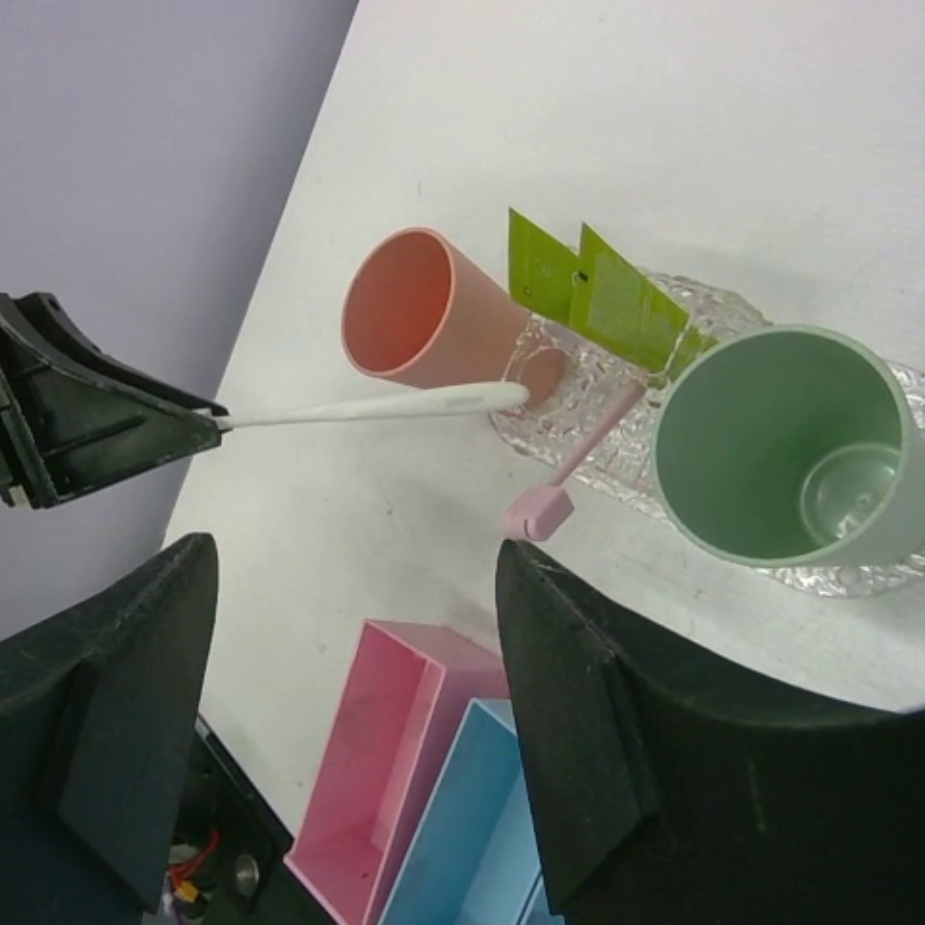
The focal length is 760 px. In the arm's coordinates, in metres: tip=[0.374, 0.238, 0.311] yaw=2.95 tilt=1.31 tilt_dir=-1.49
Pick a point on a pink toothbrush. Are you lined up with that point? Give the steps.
Pink toothbrush: at (540, 509)
Going straight down, the gripper lands at: (827, 646)
Offset right in the picture ~ -0.067 m
Offset up in the picture ~ 0.055 m
Picture right, in the arm's axes = (cos(yaw), sin(yaw)) = (cos(2.95), sin(2.95)) = (-0.982, 0.190)
Picture up, in the arm's axes = (-sin(yaw), cos(yaw)) = (-0.190, -0.982)
Move = offset right * picture right + offset up * picture up = -0.067 * (-0.982, 0.190) + 0.055 * (-0.190, -0.982) = (0.055, -0.067) m
Target = tip + move = (0.374, 0.238) + (0.055, -0.067) = (0.429, 0.171) m
Distance to move = sqrt(0.055**2 + (-0.067)**2) = 0.087 m
Lined up (within 0.02 m)? 0.087 >= 0.02, so no
